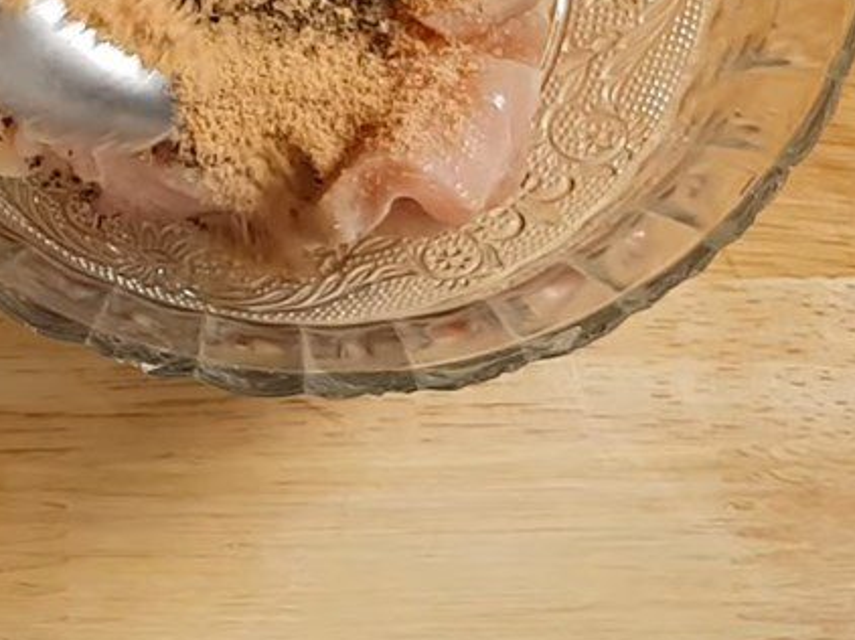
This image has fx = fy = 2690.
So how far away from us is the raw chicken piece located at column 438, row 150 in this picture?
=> 39.4 centimeters.
